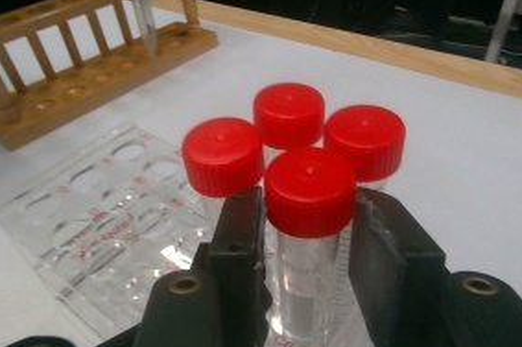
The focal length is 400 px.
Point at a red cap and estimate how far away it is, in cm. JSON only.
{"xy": [308, 179], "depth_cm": 7.6}
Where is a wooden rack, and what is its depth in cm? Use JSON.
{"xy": [28, 109], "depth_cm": 34.1}
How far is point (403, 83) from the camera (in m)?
0.365
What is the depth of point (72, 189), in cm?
17.7
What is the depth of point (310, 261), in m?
0.088
